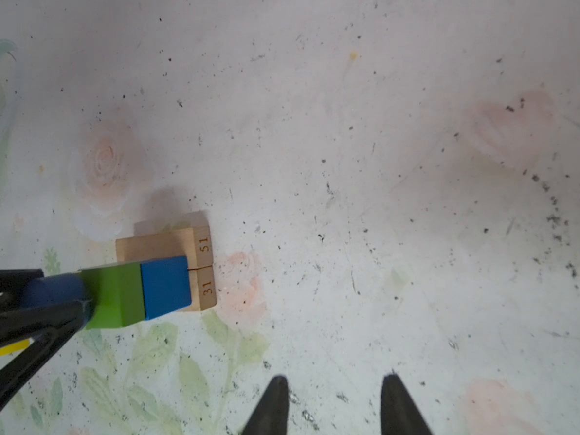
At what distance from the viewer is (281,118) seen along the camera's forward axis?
0.196 m

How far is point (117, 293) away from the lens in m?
0.183

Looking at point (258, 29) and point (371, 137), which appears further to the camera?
point (258, 29)

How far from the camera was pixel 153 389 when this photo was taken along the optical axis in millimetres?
263

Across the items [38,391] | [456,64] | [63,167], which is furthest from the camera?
[38,391]

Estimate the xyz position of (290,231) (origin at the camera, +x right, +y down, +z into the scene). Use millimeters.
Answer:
(2, 8, 197)

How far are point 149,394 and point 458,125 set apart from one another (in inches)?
10.77

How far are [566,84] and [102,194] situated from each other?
0.311 metres

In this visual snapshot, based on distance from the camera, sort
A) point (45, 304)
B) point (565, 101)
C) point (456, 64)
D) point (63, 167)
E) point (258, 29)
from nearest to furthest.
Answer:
point (565, 101)
point (456, 64)
point (45, 304)
point (258, 29)
point (63, 167)

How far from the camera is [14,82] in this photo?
1.122 ft

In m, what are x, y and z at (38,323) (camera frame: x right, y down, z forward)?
(-0.106, 0.042, 0.158)

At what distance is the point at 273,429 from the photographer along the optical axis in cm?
7.4

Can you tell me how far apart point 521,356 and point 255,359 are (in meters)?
0.149

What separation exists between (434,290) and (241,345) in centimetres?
12.7

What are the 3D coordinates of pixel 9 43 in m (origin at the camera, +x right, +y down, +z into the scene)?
(-0.259, -0.154, 0.343)

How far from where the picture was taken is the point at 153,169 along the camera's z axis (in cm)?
25.3

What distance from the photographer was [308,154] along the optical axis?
0.189 m

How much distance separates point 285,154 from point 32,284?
14.0 cm

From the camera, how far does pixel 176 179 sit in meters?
0.242

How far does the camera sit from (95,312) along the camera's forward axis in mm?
190

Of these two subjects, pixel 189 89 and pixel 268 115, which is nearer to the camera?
pixel 268 115

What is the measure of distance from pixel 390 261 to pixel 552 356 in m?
0.080

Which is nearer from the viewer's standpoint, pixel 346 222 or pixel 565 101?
pixel 565 101
